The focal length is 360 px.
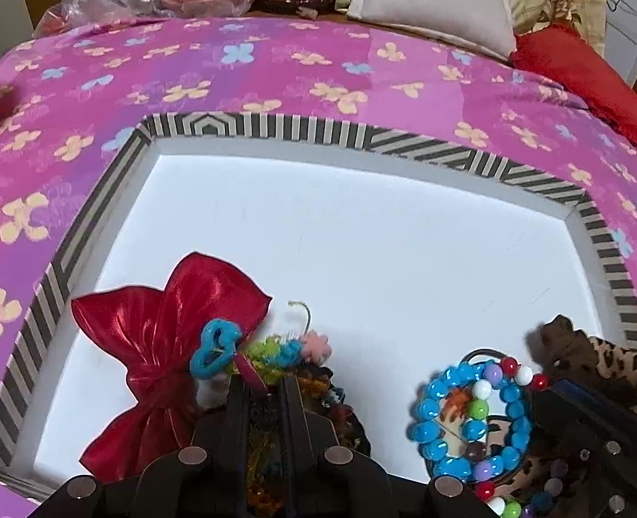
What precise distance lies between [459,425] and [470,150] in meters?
0.169

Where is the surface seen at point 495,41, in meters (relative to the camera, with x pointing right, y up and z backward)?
(0.428, 0.510, -0.647)

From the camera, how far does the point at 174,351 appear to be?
0.431 feet

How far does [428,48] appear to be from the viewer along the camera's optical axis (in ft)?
1.537

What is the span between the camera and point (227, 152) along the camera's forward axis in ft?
0.761

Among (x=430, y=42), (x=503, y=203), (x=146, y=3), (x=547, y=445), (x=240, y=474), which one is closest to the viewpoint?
(x=240, y=474)

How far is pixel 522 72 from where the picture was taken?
1.535 ft

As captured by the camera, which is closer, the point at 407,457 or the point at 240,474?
the point at 240,474

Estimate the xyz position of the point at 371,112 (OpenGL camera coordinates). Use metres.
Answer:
(0.048, 0.125, -0.288)

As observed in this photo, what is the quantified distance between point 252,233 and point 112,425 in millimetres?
124

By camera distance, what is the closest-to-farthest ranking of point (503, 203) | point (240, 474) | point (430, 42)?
1. point (240, 474)
2. point (503, 203)
3. point (430, 42)

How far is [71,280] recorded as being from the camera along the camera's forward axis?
5.71 inches

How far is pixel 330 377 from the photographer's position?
0.142m

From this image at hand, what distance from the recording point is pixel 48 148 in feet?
0.806

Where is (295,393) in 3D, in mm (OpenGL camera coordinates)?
(-6, -40, -103)

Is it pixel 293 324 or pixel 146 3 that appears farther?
pixel 146 3

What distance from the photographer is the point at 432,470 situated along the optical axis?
128 millimetres

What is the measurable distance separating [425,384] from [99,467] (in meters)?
0.144

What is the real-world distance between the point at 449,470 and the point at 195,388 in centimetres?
11.0

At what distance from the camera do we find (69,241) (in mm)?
143

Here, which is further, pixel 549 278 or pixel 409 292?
pixel 549 278

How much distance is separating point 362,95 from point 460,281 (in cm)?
19.3

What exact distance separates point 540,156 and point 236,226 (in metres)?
0.326
